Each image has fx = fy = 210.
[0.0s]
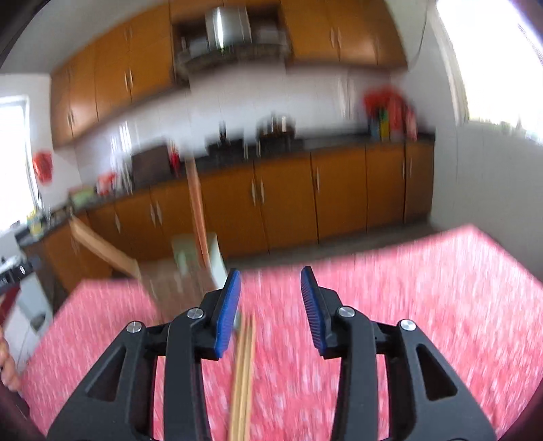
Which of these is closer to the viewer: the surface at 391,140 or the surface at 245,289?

The nearer one is the surface at 245,289.

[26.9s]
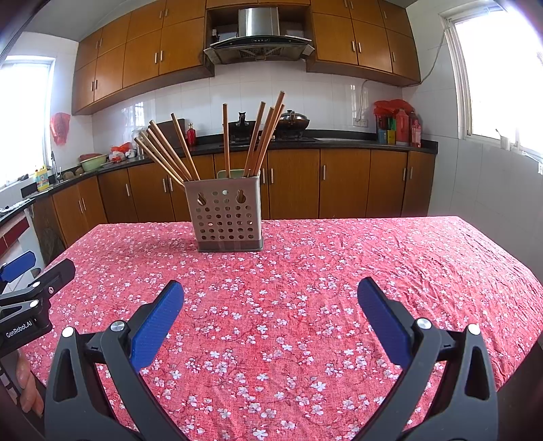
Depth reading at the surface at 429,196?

Around 152 cm.

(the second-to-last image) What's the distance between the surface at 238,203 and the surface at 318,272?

I'd say 102 cm.

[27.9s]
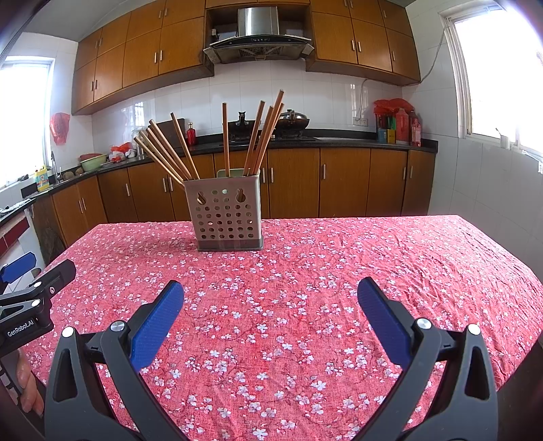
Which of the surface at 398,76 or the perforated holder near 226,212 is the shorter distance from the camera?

It looks like the perforated holder near 226,212 is nearer.

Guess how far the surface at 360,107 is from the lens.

Maybe 172 cm.

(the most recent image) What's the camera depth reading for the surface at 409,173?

Close to 142 cm.

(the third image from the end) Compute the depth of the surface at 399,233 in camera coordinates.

Close to 152 cm.

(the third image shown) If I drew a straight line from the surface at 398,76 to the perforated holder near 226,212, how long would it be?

I get 204 cm.

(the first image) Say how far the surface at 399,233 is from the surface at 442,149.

About 81 cm, straight-line.

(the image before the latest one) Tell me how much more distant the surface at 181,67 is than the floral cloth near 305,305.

Depth difference is 95 cm.

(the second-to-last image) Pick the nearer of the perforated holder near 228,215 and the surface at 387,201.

The perforated holder near 228,215 is closer.

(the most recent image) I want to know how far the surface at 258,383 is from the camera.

Its depth is about 15 cm.

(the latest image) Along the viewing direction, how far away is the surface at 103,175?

Roughly 132 cm.

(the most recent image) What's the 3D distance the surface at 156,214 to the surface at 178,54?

Just about 133 cm.

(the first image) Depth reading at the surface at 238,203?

Roughly 135 cm from the viewpoint.

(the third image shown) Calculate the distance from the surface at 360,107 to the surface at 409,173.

About 83 cm, straight-line.

